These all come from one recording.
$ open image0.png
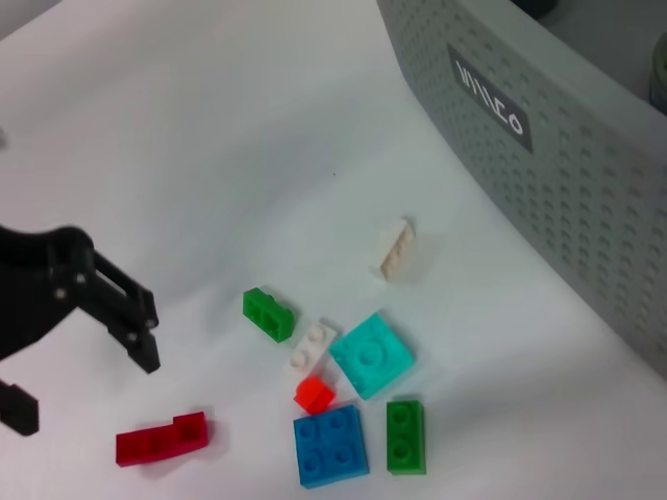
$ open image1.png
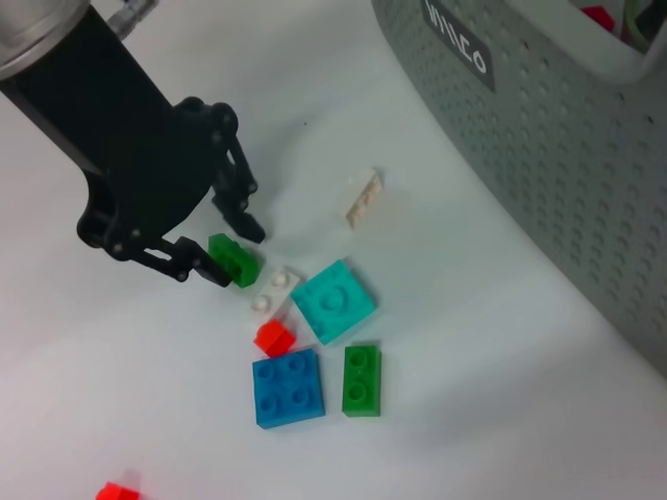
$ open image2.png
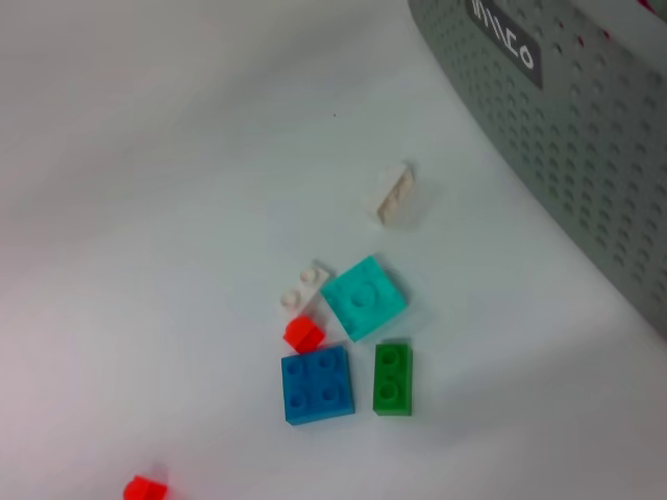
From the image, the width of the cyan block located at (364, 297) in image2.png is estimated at 33mm.
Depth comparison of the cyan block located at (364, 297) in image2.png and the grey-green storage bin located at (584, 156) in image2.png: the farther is the cyan block.
